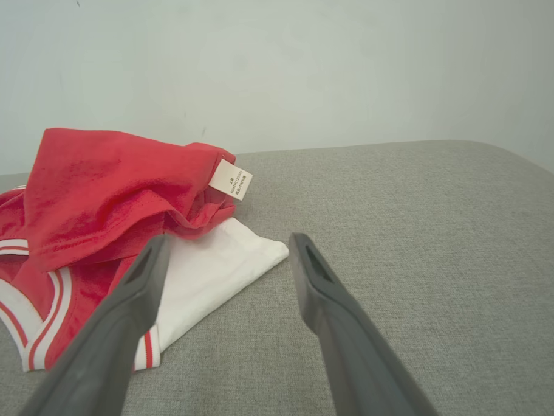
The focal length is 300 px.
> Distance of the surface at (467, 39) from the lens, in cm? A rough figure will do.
Looks like 61 cm.
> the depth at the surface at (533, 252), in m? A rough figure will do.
Estimated at 0.26 m.
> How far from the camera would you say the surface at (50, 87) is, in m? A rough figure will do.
It's roughly 0.58 m from the lens.
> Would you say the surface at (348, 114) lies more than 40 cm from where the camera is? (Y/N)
Y
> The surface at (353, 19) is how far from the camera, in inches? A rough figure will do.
Close to 23 in.
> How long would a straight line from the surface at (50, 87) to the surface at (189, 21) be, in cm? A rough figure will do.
About 32 cm apart.
